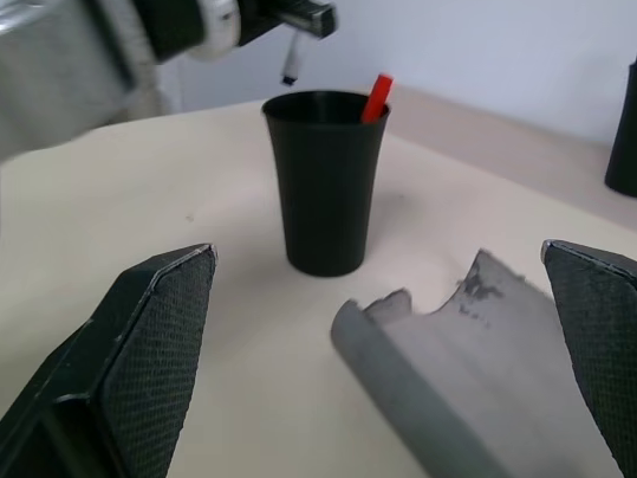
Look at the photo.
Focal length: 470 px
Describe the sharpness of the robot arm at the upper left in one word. Blurry
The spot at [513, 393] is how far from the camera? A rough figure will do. 24 cm
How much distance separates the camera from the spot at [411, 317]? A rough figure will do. 29 cm
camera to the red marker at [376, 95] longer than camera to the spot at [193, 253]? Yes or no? yes
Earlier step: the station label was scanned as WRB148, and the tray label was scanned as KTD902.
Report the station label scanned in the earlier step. The station label was scanned as WRB148.
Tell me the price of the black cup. Can't tell from the photo.
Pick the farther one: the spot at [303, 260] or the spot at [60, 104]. the spot at [303, 260]
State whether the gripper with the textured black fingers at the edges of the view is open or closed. The gripper is open.
